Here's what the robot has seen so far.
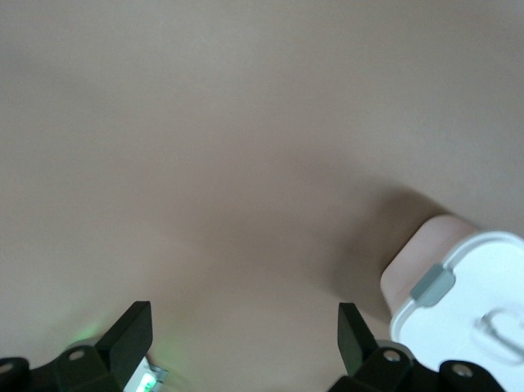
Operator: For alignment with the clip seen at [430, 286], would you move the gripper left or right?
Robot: Right
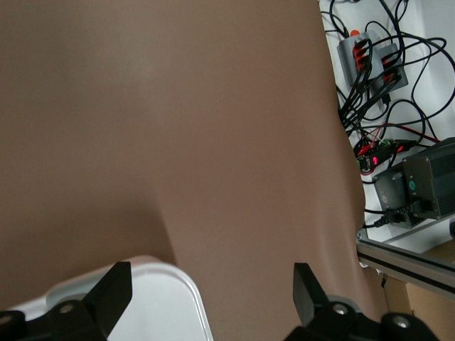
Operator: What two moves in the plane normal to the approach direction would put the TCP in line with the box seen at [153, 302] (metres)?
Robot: Left by 0.077m / down by 0.097m
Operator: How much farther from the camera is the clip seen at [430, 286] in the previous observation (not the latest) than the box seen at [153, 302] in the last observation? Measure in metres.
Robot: 0.133m
